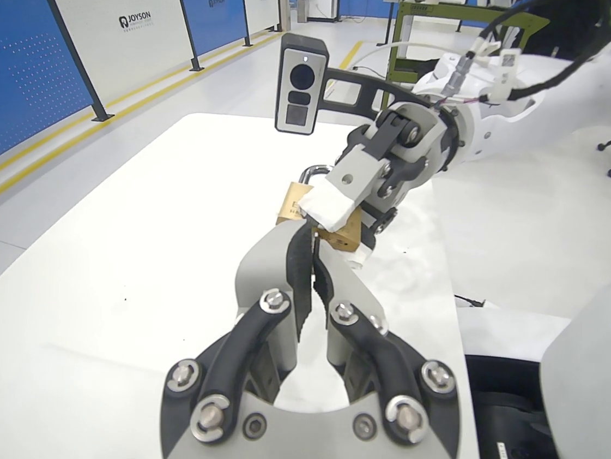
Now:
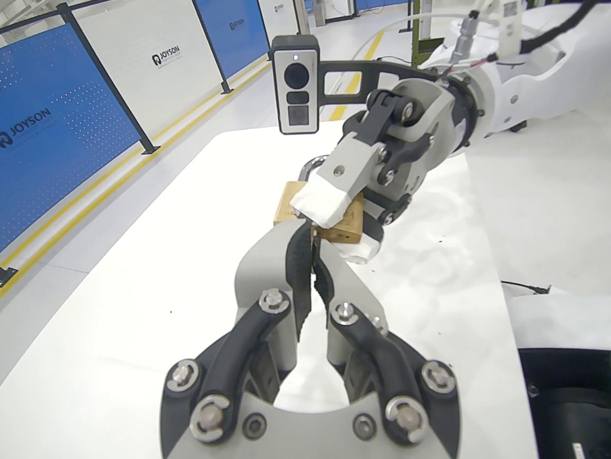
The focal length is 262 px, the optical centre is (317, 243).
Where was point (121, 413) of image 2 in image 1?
[63, 406]
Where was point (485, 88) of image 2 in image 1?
[468, 122]
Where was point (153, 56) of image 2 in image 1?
[121, 17]
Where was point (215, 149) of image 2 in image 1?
[184, 129]
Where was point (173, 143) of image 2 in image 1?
[129, 114]
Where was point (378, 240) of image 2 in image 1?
[371, 248]
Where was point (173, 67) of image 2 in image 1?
[141, 33]
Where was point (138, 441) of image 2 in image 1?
[84, 436]
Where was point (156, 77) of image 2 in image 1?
[120, 40]
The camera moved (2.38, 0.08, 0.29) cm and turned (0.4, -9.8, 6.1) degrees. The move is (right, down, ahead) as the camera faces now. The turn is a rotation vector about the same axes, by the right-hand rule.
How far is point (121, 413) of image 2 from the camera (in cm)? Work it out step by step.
Same point in image 1: (63, 406)
Lens distortion: too large to triangulate
Estimated depth ≈ 25.5 cm
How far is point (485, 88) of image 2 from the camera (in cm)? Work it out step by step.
Same point in image 1: (468, 122)
Lens distortion: too large to triangulate
Estimated depth ≈ 18.6 cm
